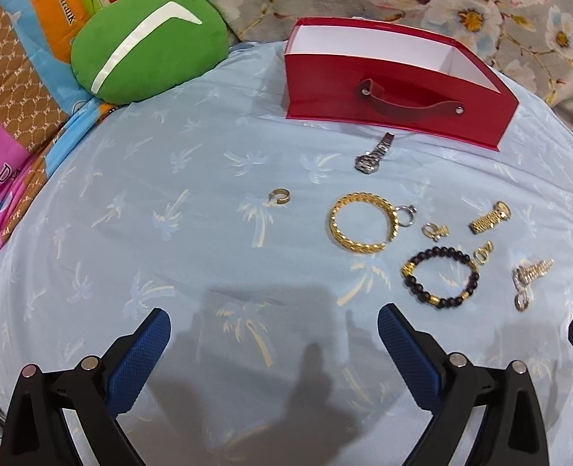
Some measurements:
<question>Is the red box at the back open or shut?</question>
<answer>The red box is open, with its pale inside showing.</answer>
<question>What's nearer the camera in this picture, the pale blue bed sheet at [172, 254] or the spot at [187, 432]?</question>
<answer>The spot at [187, 432]</answer>
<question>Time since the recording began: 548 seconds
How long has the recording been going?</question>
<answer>548 seconds</answer>
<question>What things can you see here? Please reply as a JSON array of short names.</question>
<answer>["red box with handle", "green cushion with white stripe", "gold bangle", "black beaded bracelet", "small ring", "small pieces of jewellery", "pale blue patterned sheet", "colourful patchwork fabric", "floral fabric", "black gripper jaws with blue pads"]</answer>
<question>Based on this photo, what's the distance between the pale blue bed sheet at [172, 254] and the spot at [325, 389]?</question>
<answer>0.159 m</answer>
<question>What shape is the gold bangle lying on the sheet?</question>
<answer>It is round, like an open ring.</answer>
